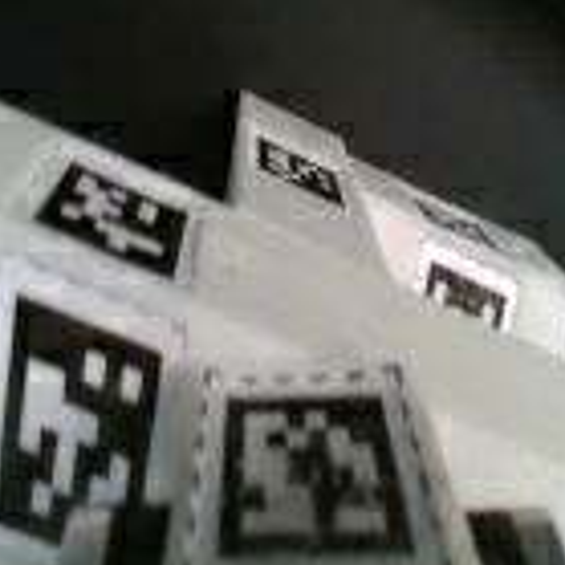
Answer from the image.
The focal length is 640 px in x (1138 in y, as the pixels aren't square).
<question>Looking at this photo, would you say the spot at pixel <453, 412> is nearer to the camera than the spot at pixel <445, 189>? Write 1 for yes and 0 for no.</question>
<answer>1</answer>
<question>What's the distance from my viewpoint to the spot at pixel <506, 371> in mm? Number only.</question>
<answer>109</answer>
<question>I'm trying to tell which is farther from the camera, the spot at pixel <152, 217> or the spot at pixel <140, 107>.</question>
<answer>spot at pixel <140, 107></answer>
